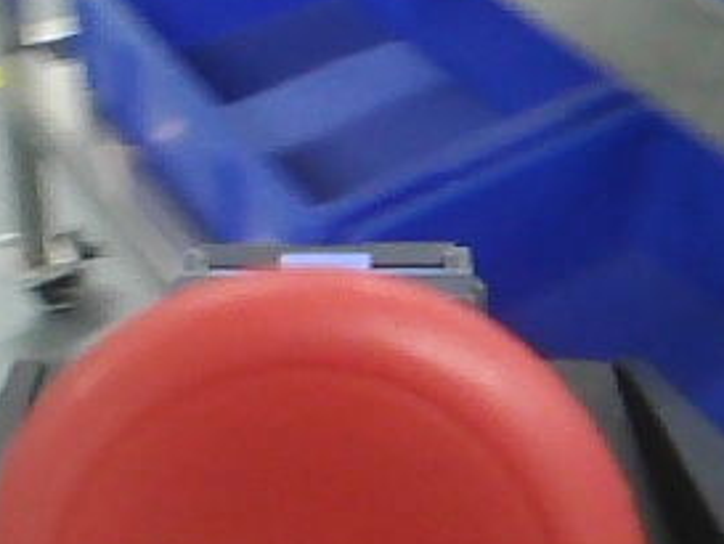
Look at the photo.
[request] Between the red button at (311, 537) and pixel (425, 364), what's the distance?
[reply] around 1.2 cm
[request] Quick sanity check: the red button at (311, 537) more than 20 cm out from the camera? Yes or no?
[reply] no
[request] Give the 3D distance separating pixel (362, 484) and pixel (141, 500).
[reply] around 1.3 cm
[request] Pixel (571, 311) and pixel (33, 526): which of them is farther from the lens?
[reply] pixel (571, 311)
[request] What depth would a depth sensor at the camera report for pixel (362, 484)?
[reply] around 8.2 cm
[request] Not the pixel distance, the real one: how far is pixel (33, 526) from pixel (415, 213)?
[reply] around 85.9 cm
[request] Please tell me the depth of pixel (425, 364) as seen from the camera.
[reply] around 8.3 cm
